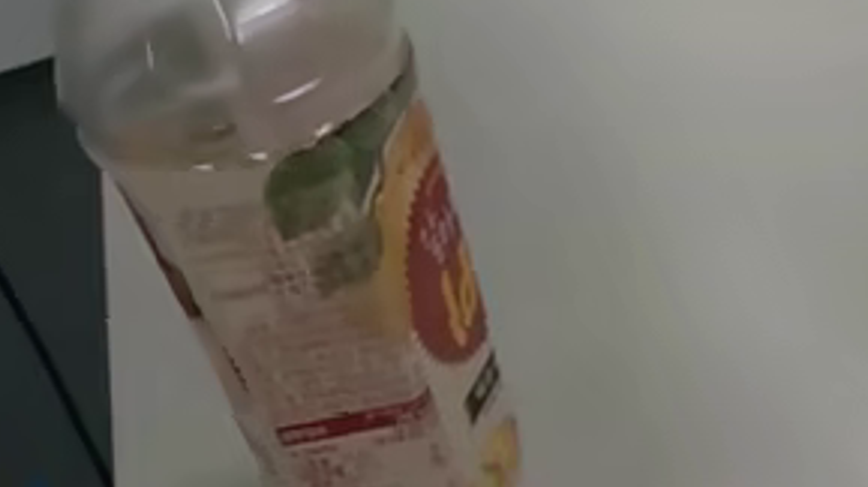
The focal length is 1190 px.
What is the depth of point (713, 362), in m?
0.353
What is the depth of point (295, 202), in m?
0.221
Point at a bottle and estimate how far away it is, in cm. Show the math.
Position in the image: (256, 94)
Opposite edges: (126, 201), (410, 50)
Size in the image = sqrt((410 - 126)**2 + (201 - 50)**2) = 322 px
Real size ~ 6.1 cm
Distance = focal length * real size / size in the image = 1190 * 6.1 / 322 = 22.5 cm
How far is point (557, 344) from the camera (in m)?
0.365
